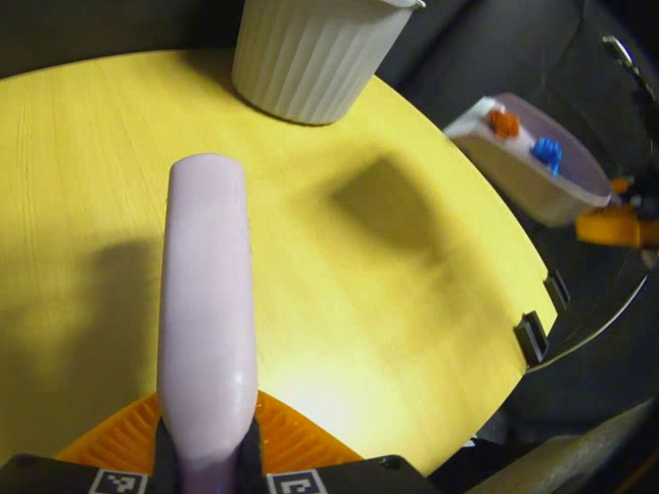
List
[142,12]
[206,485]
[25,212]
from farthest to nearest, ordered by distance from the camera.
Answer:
[142,12], [25,212], [206,485]

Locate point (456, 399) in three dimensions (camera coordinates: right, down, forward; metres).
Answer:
(0.159, 0.182, 0.312)

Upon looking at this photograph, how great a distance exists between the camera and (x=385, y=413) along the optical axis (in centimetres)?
26.6

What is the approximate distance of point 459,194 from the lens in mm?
486

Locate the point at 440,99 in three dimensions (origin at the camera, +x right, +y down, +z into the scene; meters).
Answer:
(0.280, -0.353, 0.640)

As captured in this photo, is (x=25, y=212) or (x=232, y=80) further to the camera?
(x=232, y=80)

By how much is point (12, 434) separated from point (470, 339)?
1.503ft

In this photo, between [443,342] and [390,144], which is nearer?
[443,342]

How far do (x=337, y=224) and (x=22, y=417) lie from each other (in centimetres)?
34.2

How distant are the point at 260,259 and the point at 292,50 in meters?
0.246

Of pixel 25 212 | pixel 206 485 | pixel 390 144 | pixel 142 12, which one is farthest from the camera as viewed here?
pixel 390 144

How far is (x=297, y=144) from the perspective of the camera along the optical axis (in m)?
0.373

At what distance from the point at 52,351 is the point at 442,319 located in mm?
376

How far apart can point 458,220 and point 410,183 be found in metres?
0.094

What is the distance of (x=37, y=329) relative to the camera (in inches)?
6.27

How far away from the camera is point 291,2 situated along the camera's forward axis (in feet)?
0.739

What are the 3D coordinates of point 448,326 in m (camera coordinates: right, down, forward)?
(0.143, 0.098, 0.352)

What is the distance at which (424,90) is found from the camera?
0.645m

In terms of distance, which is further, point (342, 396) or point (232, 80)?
point (232, 80)

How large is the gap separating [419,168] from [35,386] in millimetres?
528

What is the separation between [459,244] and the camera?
42.3 centimetres

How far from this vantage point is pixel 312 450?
92mm

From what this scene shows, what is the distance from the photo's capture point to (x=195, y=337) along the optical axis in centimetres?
10.2
